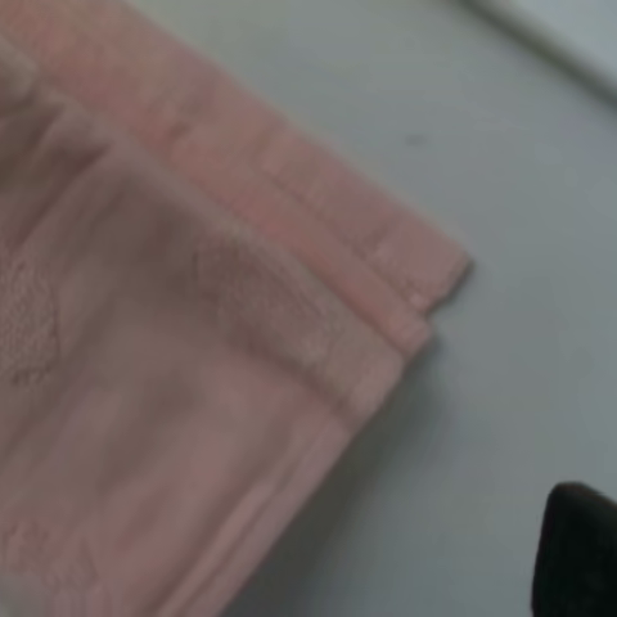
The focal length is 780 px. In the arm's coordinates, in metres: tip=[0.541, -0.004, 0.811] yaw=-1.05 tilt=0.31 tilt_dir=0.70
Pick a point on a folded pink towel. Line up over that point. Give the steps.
Folded pink towel: at (116, 374)
Spot straight below the gripper: (224, 417)
Gap right in the image ≈ -0.025 m
Gap up in the image ≈ 0.009 m
Image right, in the arm's axes = (cos(yaw), sin(yaw)) = (cos(-1.05), sin(-1.05)) = (0.498, -0.867)
Image up, in the arm's axes = (-sin(yaw), cos(yaw)) = (0.867, 0.498)
Move = gap right × image right + gap up × image up = -0.025 × (0.498, -0.867) + 0.009 × (0.867, 0.498) = (-0.005, 0.026) m
Target = tip + move = (0.541, -0.004) + (-0.005, 0.026) = (0.536, 0.022) m
Distance to move = √((-0.005)² + 0.026²) = 0.026 m
Lined up before the move (within 0.02 m)? 0.026 ≥ 0.02, so no
